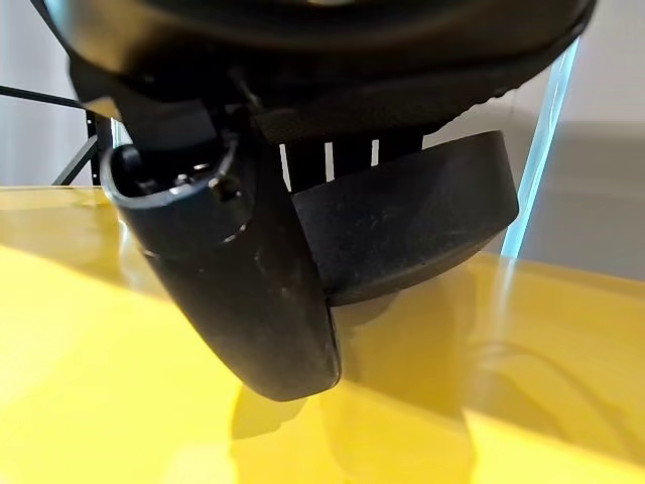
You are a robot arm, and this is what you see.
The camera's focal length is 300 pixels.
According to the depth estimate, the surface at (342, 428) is 13.6 centimeters from the camera.
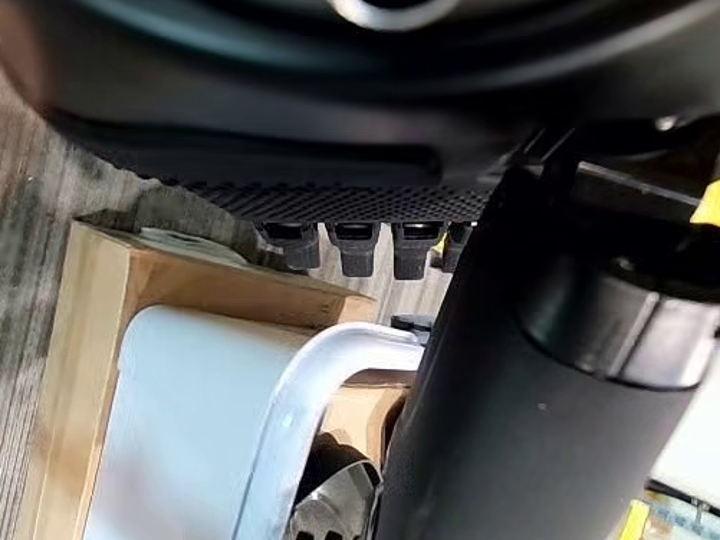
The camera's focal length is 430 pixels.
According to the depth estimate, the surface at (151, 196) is 59.8 centimeters from the camera.
